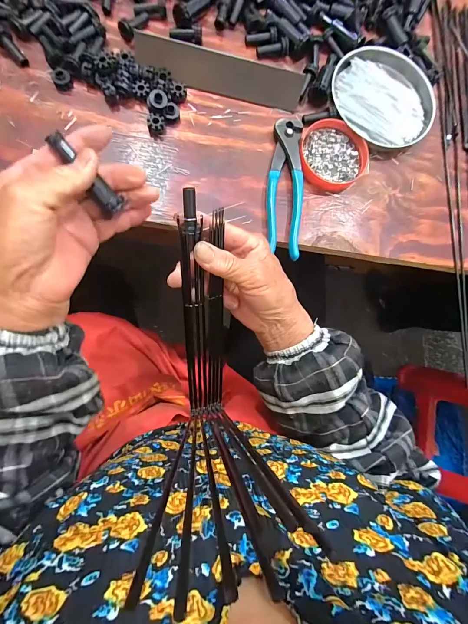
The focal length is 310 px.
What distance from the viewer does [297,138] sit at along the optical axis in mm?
354

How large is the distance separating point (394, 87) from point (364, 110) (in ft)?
0.20

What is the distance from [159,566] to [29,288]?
182mm

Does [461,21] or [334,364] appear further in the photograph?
[461,21]

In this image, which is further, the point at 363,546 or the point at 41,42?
the point at 41,42

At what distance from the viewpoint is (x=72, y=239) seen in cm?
24.0

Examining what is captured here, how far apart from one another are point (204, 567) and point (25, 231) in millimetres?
216

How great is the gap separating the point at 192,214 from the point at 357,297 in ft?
3.58

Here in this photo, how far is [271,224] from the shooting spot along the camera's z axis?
0.34 meters

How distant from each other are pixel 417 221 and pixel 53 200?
1.273 feet

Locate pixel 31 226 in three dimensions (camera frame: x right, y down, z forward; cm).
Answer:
(-12.5, -5.2, 18.8)

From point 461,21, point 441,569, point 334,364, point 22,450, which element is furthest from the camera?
point 461,21

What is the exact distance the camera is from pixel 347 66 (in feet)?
1.27

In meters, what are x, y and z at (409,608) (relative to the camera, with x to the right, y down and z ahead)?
(0.086, 0.146, 0.151)

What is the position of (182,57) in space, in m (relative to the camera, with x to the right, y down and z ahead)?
(-0.058, -0.286, 0.344)

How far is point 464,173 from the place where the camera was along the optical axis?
1.305 feet

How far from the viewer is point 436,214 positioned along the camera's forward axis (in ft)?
1.26

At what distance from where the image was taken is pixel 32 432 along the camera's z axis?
9.08 inches

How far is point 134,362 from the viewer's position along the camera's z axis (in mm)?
503

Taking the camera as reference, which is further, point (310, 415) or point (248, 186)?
point (248, 186)

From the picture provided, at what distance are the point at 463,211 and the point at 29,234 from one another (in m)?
0.47

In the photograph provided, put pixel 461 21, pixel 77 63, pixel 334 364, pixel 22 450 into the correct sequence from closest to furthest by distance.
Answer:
pixel 22 450 < pixel 334 364 < pixel 77 63 < pixel 461 21

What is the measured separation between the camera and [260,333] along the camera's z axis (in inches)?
12.31
